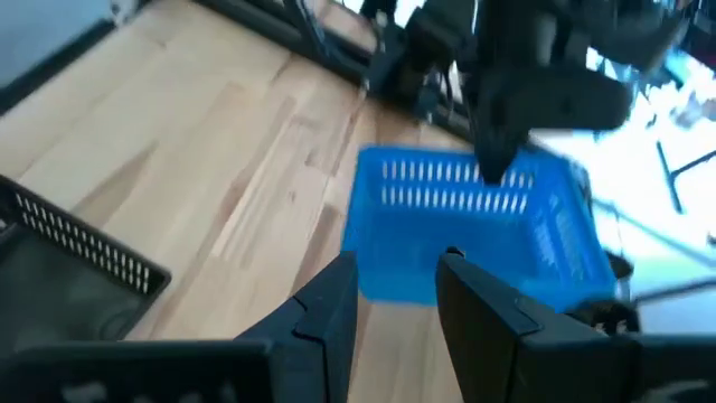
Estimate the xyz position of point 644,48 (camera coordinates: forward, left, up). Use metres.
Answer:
(0.198, -0.156, 0.085)

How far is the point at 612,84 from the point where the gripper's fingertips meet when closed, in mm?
137

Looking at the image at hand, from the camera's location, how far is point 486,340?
0.071 metres

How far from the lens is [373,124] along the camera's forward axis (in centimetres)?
53.1

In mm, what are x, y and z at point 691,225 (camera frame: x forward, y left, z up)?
(2478, -2268, -157)

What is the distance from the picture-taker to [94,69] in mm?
404

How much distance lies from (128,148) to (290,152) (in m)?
0.173

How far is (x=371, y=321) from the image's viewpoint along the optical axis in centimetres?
37.5

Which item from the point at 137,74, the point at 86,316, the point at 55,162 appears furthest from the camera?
the point at 137,74

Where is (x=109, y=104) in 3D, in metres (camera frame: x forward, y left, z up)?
(0.390, 0.278, 0.107)

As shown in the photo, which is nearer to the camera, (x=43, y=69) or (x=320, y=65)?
(x=43, y=69)

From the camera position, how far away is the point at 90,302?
296 millimetres

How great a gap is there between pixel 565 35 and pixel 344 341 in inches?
8.42

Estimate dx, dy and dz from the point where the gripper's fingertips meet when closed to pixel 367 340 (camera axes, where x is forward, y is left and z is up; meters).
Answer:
(0.256, 0.007, -0.121)

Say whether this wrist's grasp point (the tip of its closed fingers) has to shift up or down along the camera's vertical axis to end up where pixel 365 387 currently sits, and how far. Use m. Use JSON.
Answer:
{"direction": "down", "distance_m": 0.158}

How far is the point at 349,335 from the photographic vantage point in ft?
0.269

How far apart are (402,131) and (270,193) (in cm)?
23.3

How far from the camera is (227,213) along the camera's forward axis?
38.2 cm

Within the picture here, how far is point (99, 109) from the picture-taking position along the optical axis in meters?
0.383

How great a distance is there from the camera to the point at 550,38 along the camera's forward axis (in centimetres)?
20.5

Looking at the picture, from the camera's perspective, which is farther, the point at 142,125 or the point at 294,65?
the point at 294,65

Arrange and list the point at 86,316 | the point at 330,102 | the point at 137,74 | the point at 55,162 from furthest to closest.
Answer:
the point at 330,102 → the point at 137,74 → the point at 55,162 → the point at 86,316

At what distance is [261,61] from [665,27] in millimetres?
452

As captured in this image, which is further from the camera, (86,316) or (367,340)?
(367,340)

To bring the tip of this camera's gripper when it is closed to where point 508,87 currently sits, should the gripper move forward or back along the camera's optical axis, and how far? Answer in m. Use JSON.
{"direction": "forward", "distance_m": 0.093}

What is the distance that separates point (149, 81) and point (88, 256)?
225 mm

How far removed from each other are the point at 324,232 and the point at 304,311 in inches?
13.77
